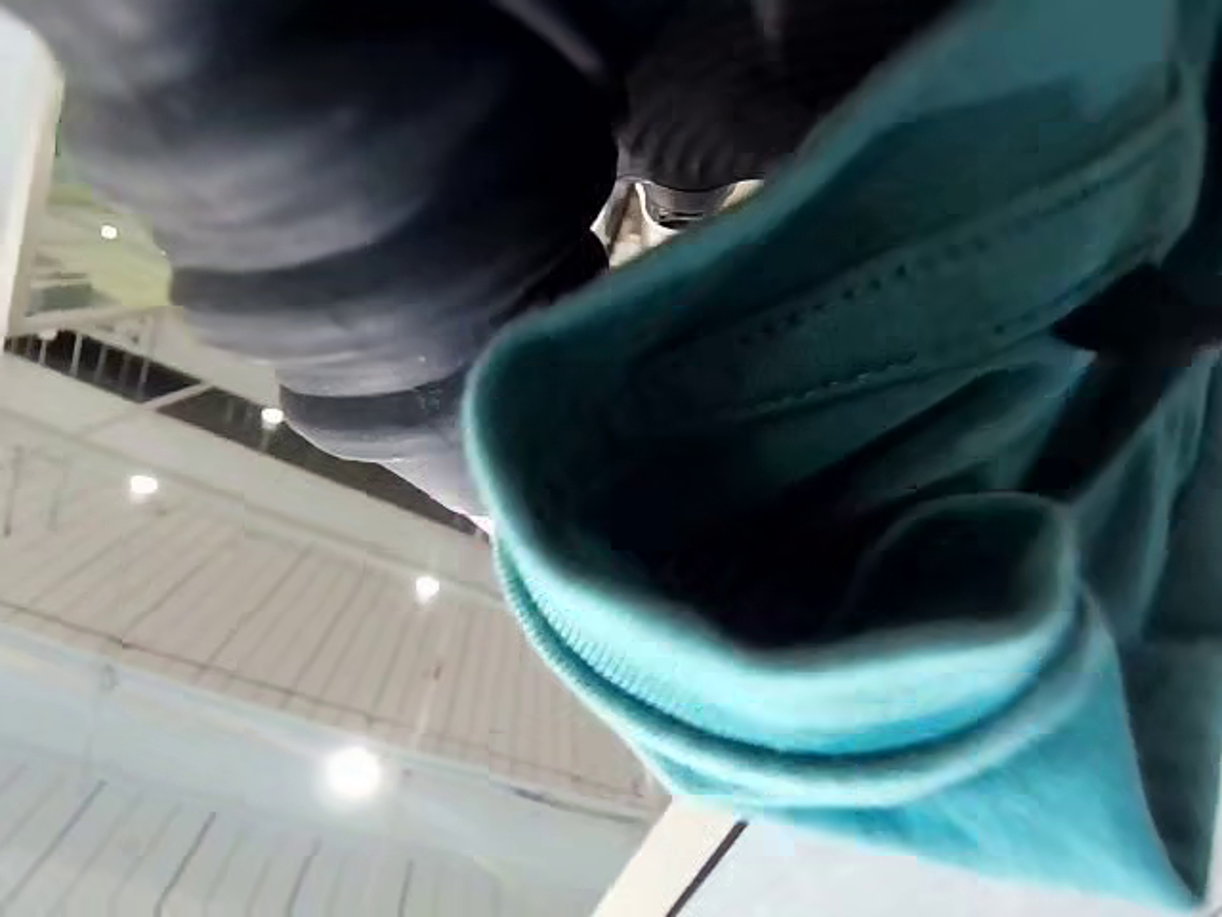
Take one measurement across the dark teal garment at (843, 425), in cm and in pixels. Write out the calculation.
Actual span ≈ 8.8 cm
Edge pixels: (843, 102), (843, 833)
Apparent span = 833 - 102 = 731 px
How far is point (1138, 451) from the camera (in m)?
0.070
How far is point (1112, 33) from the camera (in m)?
0.052
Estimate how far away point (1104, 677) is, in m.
0.061
